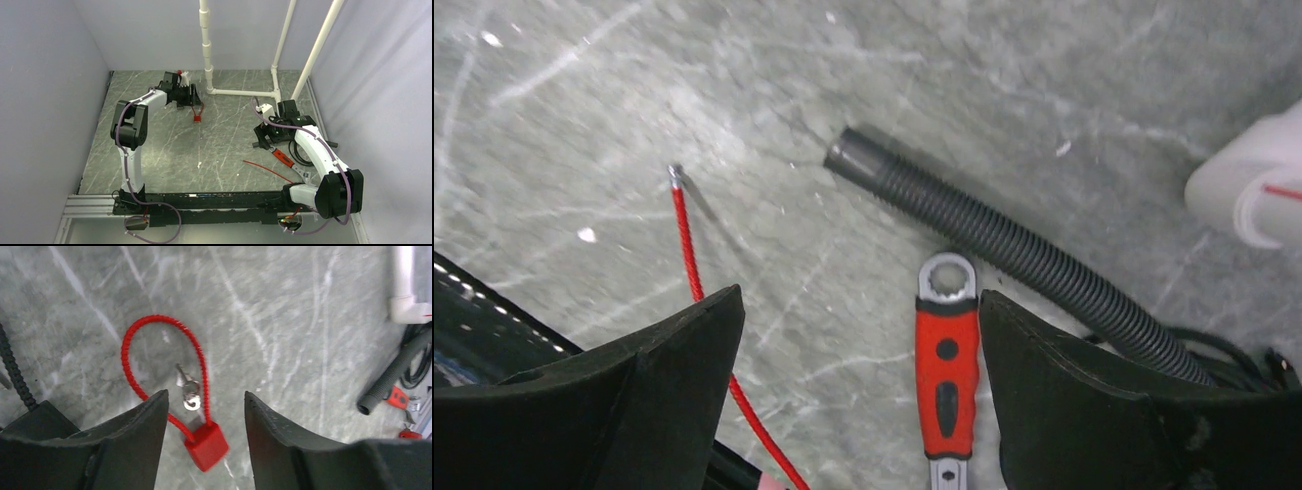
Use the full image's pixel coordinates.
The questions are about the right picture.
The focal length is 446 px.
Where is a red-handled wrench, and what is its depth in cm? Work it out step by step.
Position in the image: (945, 367)
Endpoints: (916, 371), (979, 371)
Span in the image = 979 - 916 = 63 px
Actual span ≈ 3.6 cm
Distance = focal length · actual span / span in the image = 446 · 3.6 / 63 = 25.5 cm
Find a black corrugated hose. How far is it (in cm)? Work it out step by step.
Position in the image: (987, 240)
Endpoints: (834, 139), (1207, 373)
Span in the image = √((1207 - 834)² + (373 - 139)²) = 440 px
Actual span ≈ 22.2 cm
Distance = focal length · actual span / span in the image = 446 · 22.2 / 440 = 22.5 cm
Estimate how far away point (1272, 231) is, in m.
0.17
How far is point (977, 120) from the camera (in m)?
0.22
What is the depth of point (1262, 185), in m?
0.17
